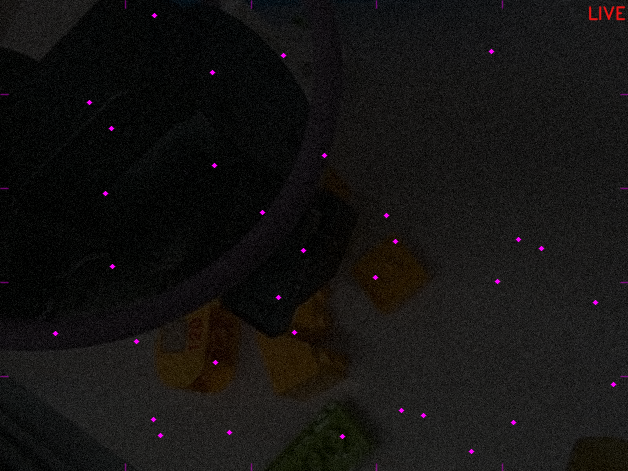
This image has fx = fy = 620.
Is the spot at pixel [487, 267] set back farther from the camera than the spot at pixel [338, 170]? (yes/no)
No.

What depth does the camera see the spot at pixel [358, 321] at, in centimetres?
Approx. 34.1 cm.

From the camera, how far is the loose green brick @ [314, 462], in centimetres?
Approx. 31.9 cm.

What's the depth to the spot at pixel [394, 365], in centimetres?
Approx. 32.4 cm.

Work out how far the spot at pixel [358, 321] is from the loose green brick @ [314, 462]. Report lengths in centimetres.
Approx. 7.8 cm.

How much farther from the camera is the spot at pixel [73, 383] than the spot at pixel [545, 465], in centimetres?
Approx. 15.6 cm.

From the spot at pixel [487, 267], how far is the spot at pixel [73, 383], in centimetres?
Approx. 29.9 cm.

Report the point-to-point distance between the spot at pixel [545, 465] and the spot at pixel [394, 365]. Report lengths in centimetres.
Approx. 8.3 cm.

